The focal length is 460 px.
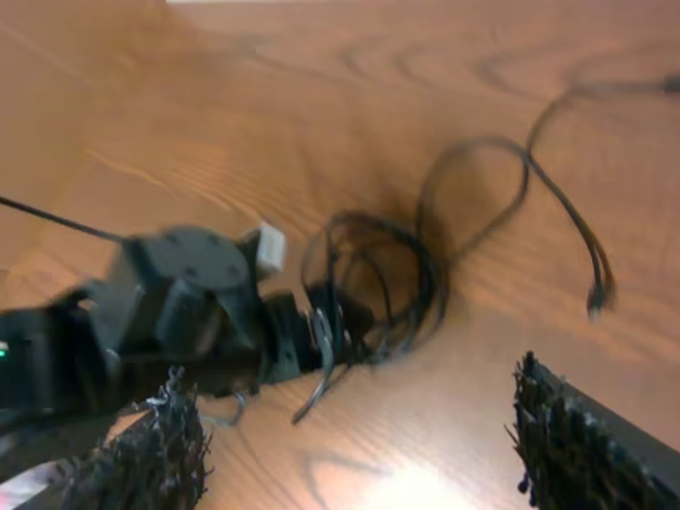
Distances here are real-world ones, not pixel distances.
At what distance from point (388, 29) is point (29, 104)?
0.63 metres

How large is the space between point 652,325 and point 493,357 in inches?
5.01

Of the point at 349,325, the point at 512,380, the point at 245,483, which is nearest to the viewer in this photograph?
the point at 349,325

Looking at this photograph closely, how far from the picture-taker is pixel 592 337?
0.38m

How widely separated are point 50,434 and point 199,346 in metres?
0.08

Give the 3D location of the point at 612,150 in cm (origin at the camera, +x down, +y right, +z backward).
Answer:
(-9.4, 24.7, -41.2)

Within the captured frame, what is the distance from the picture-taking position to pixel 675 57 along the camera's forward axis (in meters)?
0.41

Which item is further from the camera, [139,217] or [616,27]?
[139,217]

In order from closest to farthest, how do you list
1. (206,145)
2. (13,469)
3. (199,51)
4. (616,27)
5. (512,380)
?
(13,469), (512,380), (616,27), (206,145), (199,51)

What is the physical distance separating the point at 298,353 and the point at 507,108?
0.33 metres

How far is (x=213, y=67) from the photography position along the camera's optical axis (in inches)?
29.40

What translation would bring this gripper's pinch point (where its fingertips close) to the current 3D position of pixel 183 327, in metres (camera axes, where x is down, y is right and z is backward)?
(0.005, -0.085, -0.155)

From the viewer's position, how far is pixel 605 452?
6.4 centimetres

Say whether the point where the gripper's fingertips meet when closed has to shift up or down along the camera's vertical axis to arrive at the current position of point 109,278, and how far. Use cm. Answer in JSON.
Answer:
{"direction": "up", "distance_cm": 2.2}

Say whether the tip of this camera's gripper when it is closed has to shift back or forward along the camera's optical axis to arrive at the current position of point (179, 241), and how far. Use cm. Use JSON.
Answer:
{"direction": "forward", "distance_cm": 17.3}

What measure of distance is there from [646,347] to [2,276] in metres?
0.99

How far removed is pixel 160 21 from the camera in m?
0.87

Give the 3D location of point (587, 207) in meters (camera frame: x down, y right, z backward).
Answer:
(-0.043, 0.222, -0.409)

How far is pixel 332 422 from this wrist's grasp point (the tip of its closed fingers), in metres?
0.40

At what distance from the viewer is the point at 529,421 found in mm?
79

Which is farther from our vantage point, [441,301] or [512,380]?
[441,301]

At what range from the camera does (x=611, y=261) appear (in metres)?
0.39

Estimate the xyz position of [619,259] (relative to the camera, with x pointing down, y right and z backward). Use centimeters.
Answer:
(0.4, 23.7, -38.6)

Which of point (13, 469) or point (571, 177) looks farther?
point (571, 177)

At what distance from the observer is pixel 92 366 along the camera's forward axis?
0.25 m

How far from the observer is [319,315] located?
0.35 m

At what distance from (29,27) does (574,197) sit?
859 mm
